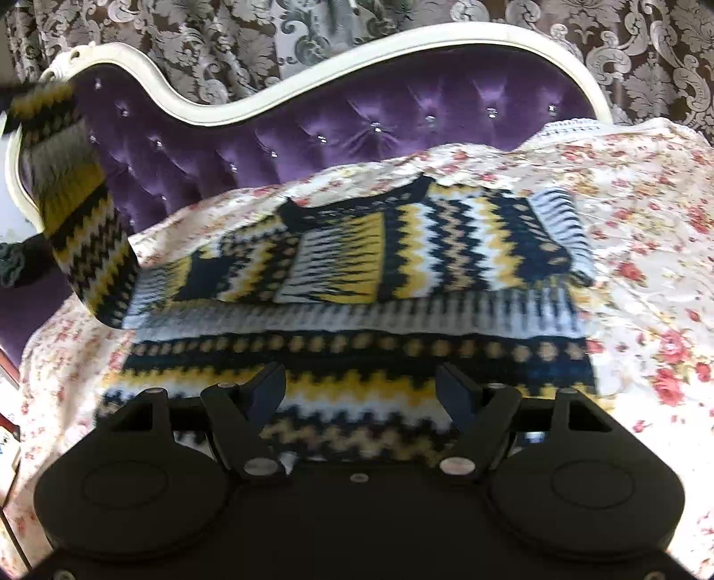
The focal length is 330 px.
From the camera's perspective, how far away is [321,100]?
0.457 metres

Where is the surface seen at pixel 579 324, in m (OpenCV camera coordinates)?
(0.131, 0.019, 0.168)

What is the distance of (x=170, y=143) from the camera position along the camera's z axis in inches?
21.06

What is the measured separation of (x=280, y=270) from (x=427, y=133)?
1.021 ft

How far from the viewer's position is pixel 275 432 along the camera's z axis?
0.562 feet

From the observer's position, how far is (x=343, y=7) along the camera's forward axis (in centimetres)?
36.3

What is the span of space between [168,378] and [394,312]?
0.595ft

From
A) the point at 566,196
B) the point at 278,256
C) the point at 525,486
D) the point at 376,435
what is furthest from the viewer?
the point at 278,256

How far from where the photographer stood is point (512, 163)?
36.3 cm

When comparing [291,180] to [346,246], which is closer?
[346,246]

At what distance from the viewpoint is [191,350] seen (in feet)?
0.794

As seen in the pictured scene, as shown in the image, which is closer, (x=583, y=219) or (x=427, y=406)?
(x=427, y=406)

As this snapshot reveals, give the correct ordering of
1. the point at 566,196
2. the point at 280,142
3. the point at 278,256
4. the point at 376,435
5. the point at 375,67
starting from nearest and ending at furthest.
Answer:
the point at 376,435 < the point at 566,196 < the point at 278,256 < the point at 375,67 < the point at 280,142

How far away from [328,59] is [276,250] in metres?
0.351

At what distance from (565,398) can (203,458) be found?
9.1cm

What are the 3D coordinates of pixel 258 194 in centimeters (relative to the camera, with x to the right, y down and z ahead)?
(-16.3, -15.7, 49.9)

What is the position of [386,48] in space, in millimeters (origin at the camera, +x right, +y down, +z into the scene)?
(38, -366, 400)

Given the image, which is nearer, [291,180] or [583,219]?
[583,219]

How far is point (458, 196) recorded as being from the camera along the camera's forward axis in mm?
308

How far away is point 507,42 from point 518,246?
37.6 centimetres

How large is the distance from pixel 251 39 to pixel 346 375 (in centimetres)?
56.2

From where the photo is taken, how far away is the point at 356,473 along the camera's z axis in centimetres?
5.6

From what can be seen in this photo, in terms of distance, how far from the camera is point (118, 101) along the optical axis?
46.6 cm
